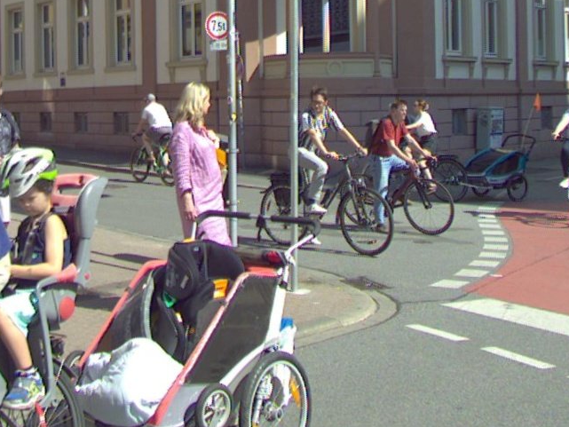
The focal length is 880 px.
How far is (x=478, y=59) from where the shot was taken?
871 inches

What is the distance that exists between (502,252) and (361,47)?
10786mm

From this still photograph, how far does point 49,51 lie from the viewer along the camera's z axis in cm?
2660

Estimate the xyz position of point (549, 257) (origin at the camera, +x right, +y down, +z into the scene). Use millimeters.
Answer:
(2539, 378, 9737)

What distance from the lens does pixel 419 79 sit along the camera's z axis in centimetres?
2021

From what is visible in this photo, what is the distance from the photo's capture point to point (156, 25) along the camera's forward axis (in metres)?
22.0

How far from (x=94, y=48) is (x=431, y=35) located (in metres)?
9.35

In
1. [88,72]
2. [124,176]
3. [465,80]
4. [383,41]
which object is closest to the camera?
[124,176]

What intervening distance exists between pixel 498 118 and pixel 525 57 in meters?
2.81

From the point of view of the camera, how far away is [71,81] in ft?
82.7

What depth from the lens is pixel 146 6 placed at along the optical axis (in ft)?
72.7

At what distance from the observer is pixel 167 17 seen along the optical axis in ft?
71.2

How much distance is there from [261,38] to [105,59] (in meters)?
5.89

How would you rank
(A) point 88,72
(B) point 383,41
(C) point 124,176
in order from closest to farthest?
(C) point 124,176
(B) point 383,41
(A) point 88,72

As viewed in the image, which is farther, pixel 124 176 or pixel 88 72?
pixel 88 72

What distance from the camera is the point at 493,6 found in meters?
23.4

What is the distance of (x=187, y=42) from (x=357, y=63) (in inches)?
194

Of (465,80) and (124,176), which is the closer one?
(124,176)

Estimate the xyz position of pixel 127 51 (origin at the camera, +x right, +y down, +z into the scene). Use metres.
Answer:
(-4.19, -4.20, 23.40)

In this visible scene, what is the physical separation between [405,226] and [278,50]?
29.5 feet

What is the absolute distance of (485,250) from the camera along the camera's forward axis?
1006 cm

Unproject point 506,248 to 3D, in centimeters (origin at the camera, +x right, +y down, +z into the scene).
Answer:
(230, 31, 1041)

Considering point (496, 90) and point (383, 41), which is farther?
point (496, 90)
